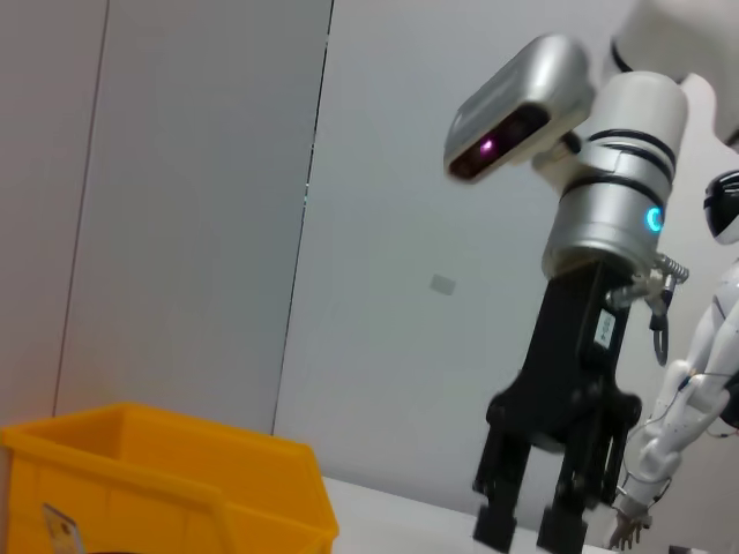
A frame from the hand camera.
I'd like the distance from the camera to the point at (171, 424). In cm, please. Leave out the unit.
61.4

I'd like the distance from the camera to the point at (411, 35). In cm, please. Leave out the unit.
89.8

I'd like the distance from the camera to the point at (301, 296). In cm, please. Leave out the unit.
93.7

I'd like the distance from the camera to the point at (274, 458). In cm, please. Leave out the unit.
57.8

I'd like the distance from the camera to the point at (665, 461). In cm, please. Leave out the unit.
190.5

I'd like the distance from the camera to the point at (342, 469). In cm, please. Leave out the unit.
92.0

